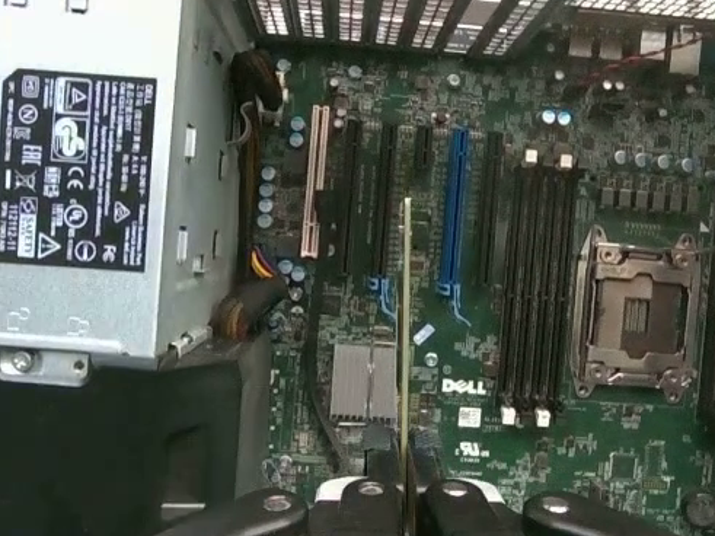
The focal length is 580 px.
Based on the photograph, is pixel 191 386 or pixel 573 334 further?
pixel 573 334

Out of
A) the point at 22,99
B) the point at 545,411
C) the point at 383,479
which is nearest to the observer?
the point at 383,479

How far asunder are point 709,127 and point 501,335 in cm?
17.9

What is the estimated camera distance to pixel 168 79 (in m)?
0.189

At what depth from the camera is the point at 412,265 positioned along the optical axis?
339 millimetres

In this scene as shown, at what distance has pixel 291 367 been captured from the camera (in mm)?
339

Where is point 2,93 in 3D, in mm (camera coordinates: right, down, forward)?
(-117, -57, 186)

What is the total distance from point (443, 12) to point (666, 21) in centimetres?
13.1

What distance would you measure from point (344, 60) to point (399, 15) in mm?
61

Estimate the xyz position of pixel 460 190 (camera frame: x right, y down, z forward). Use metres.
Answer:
(0.059, -0.045, 0.328)

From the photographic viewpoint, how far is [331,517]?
0.334ft

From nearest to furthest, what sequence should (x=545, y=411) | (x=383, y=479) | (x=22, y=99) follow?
(x=383, y=479)
(x=22, y=99)
(x=545, y=411)

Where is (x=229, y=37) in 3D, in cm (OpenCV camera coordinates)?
(-6.0, -10.8, 26.5)

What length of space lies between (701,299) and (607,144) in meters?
0.110

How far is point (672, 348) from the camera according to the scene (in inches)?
13.46

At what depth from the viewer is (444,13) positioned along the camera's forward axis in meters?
0.274

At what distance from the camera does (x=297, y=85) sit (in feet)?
1.094

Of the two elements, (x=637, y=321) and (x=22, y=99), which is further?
(x=637, y=321)

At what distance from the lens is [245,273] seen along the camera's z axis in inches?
12.97

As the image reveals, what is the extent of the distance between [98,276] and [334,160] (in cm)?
17.4

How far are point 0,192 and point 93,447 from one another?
9.0 centimetres

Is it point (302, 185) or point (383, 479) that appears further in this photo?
point (302, 185)

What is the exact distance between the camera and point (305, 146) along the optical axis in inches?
12.98
